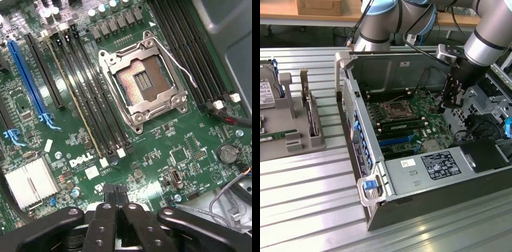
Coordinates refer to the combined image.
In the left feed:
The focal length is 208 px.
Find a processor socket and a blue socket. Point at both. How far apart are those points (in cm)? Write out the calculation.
Processor socket: pixel (142, 78), depth ~ 23.2 cm
Blue socket: pixel (27, 78), depth ~ 22.6 cm
Difference across the image ~ 12.7 cm
Depth difference = 23.2 - 22.6 = 0.6 cm
Distance = sqrt(difference across the image**2 + depth difference**2) = sqrt(12.7**2 + 0.6**2) = 12.7 cm
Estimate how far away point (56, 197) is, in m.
0.229
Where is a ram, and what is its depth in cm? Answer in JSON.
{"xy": [75, 100], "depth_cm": 22.1}
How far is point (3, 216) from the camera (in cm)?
22.8
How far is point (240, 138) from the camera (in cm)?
23.3
